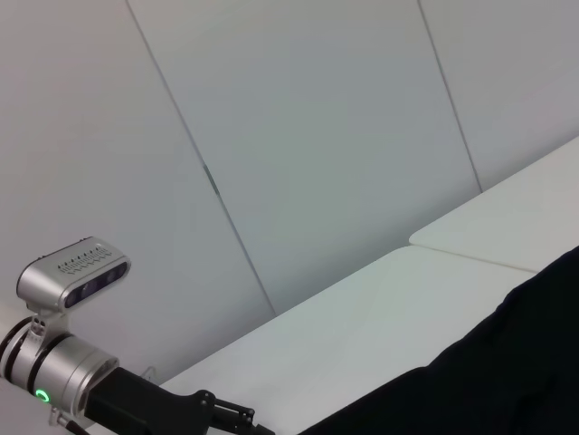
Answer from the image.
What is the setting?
It's an indoor space with plain white tables against a pale panelled wall.
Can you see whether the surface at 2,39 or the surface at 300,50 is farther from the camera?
Of the pair the surface at 2,39 and the surface at 300,50, the one farther out is the surface at 300,50.
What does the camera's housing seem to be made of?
It seems to be made of silver-coloured metal.
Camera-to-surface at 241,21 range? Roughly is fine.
The z-distance from the camera to the surface at 241,21 is 74 cm.
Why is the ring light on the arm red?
It's green, not red.
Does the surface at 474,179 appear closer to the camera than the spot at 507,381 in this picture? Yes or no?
no
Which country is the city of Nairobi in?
Nairobi is in Kenya.
